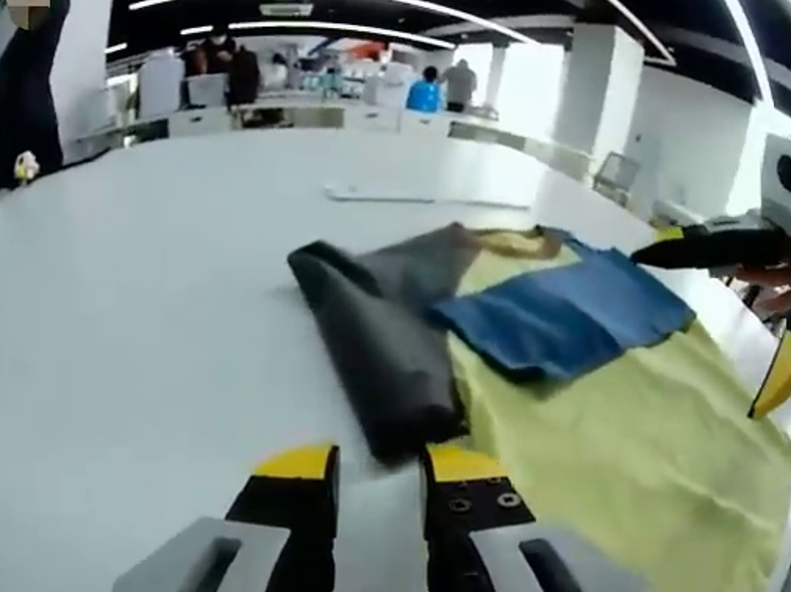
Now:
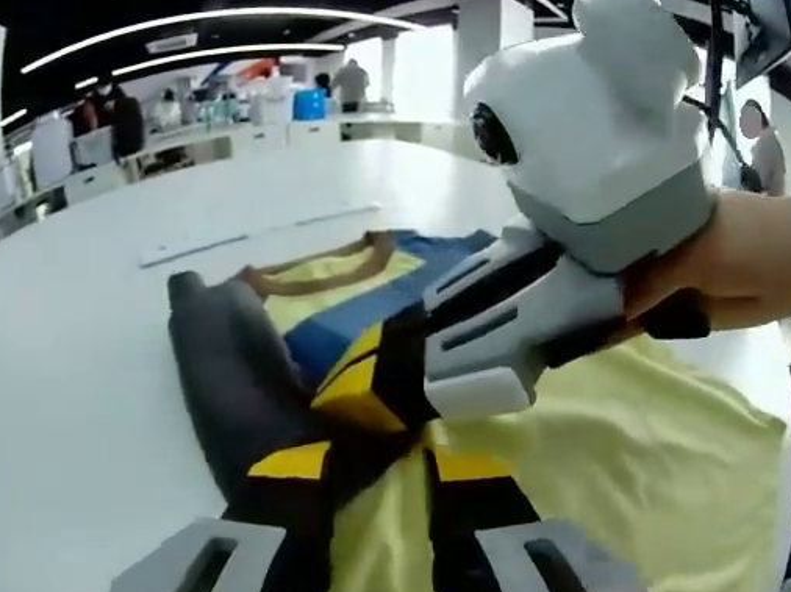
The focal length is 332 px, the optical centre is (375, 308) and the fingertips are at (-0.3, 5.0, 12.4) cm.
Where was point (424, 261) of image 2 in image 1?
[580, 259]
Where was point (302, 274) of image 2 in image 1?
[502, 241]
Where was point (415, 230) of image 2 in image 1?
[569, 232]
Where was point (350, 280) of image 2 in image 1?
[536, 257]
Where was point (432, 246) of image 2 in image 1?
[583, 249]
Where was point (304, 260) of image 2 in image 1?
[497, 230]
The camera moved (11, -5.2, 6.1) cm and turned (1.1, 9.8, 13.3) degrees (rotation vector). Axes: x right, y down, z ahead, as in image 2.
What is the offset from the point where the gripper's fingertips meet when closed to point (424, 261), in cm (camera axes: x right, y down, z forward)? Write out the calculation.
Same point in image 1: (580, 259)
Lens distortion: too large to triangulate
Depth ≈ 27.7 cm
Right of the camera = (x − centre x) × depth ÷ focal length = (424 − 375) × 27.7 ÷ 332 = 4.1 cm
Down from the camera = (y − centre y) × depth ÷ focal length = (261 − 308) × 27.7 ÷ 332 = -3.9 cm
From the fingertips = (right, down, depth) − fingertips = (4.1, -3.9, 27.7) − (-0.3, 5.0, 12.4) = (4.4, -8.9, 15.3) cm
Would closing now pinch that exact spot? no
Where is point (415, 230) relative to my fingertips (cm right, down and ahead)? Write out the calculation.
Same point in image 1: (569, 232)
Lens distortion: too large to triangulate
Depth ≈ 32.5 cm
Right of the camera ≈ 3.9 cm
Down from the camera ≈ -7.8 cm
From the fingertips = (right, down, depth) − fingertips = (3.9, -7.8, 32.5) − (-0.3, 5.0, 12.4) = (4.2, -12.8, 20.1) cm
Would closing now pinch that exact spot? no
